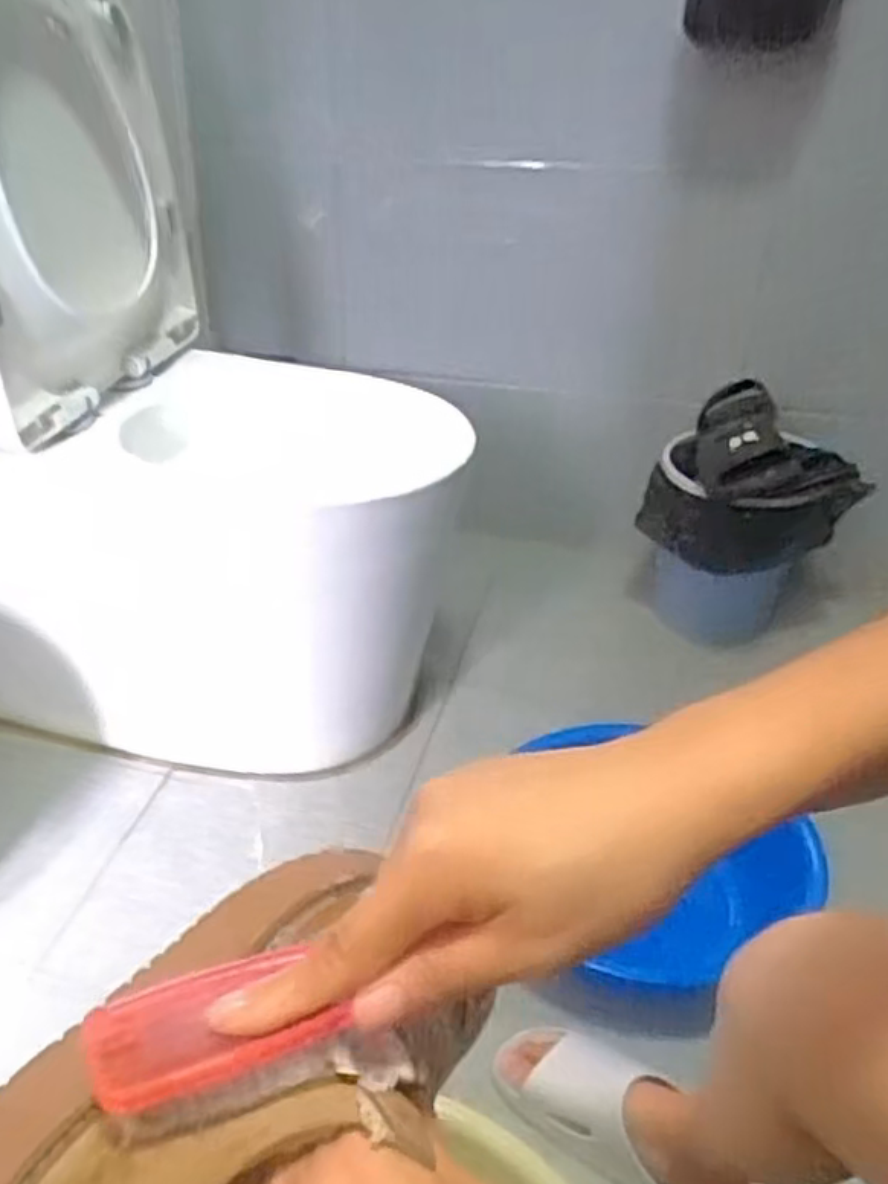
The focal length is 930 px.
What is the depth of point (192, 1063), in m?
0.282
